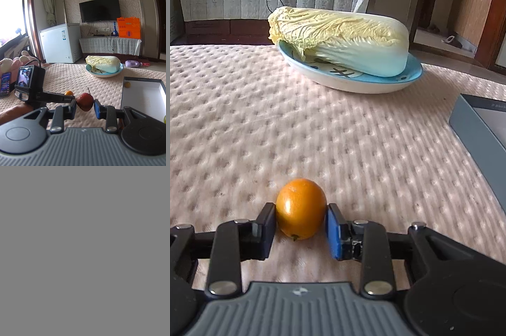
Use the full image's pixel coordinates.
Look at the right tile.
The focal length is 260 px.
Is the small orange citrus fruit seen at (x=301, y=208)'s width under 0.06 meters? Yes.
Which one is more in the foreground, the dimpled pink table cover seen at (x=196, y=124) or the small orange citrus fruit seen at (x=301, y=208)? The small orange citrus fruit.
